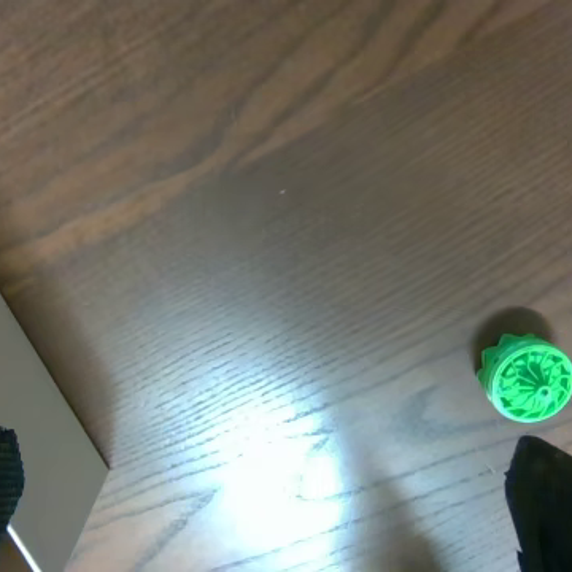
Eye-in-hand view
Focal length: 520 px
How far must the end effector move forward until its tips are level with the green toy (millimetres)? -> roughly 189 mm
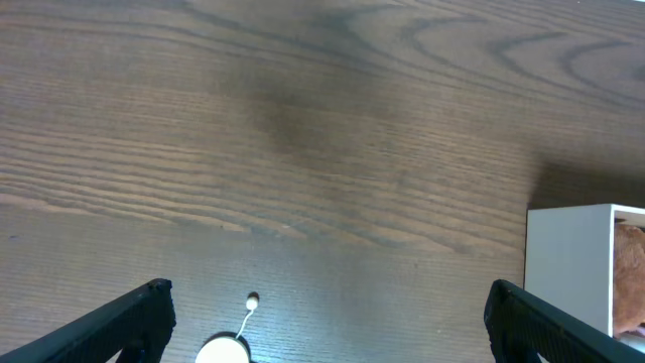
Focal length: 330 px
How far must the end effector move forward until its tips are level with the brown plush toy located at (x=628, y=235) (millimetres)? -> roughly 175 mm
